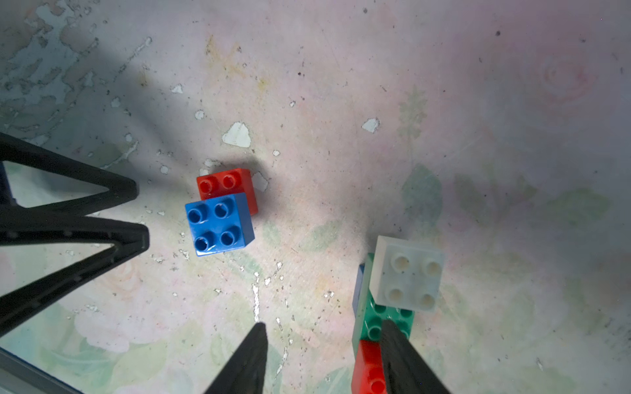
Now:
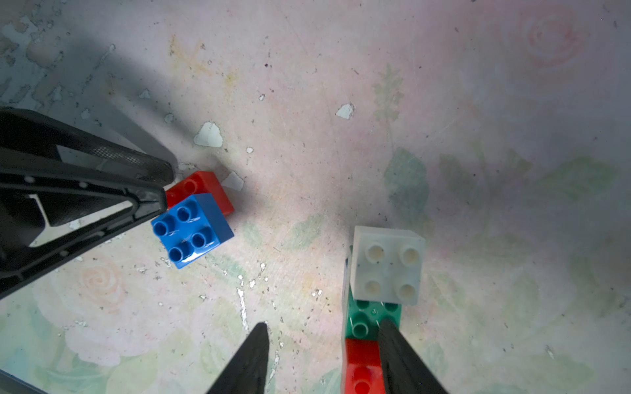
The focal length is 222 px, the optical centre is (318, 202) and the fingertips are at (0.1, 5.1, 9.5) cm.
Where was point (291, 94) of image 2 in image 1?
[321, 103]
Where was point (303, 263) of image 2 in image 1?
[318, 265]
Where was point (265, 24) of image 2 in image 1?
[301, 34]
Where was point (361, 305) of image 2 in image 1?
[378, 310]
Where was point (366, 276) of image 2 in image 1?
[390, 284]
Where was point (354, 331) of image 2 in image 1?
[370, 334]
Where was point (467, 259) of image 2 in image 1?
[472, 273]
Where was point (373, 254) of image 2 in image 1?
[398, 264]
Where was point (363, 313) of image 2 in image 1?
[379, 317]
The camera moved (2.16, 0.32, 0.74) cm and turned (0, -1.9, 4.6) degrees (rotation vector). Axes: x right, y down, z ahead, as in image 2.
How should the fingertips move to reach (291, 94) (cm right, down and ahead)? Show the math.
Match in image 1: (321, 103)
Lens distortion: small
Corrected for the turn = (321, 103) rotated by (0, 1.9, -4.6) degrees = (320, 103)
Disparity in x = 320 - 291 = 29 px
Pixels from centre = 320 - 318 = 2 px
Depth = (focal length * move right - pixels from centre * move ahead) / disparity = (222 * 2.16 - 2 * 0.74) / 29 = (479.52 - 1.48) / 29 = 478.04 / 29 = 16.5 cm
Right of the camera ~ -2.0 cm
Down from the camera ~ -7.5 cm
From the fingertips = (right, down, depth) - fingertips = (-2.0, -7.5, 16.5) - (0.1, 5.1, 9.5) = (-2.1, -12.6, 7.0) cm
Would closing now pinch that exact spot? no
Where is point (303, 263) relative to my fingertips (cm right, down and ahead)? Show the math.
Match in image 1: (318, 265)
Lens distortion: small
Corrected for the turn = (318, 265) rotated by (0, 1.9, -4.6) degrees = (330, 265)
Disparity in x = 330 - 303 = 27 px
Pixels from centre = 330 - 318 = 12 px
Depth = (focal length * move right - pixels from centre * move ahead) / disparity = (222 * 2.16 - 12 * 0.74) / 27 = (479.52 - 8.88) / 27 = 470.64 / 27 = 17.4 cm
Right of the camera ~ -1.2 cm
Down from the camera ~ 4.4 cm
From the fingertips = (right, down, depth) - fingertips = (-1.2, 4.4, 17.4) - (0.1, 5.1, 9.5) = (-1.3, -0.7, 7.9) cm
Would closing now pinch that exact spot? no
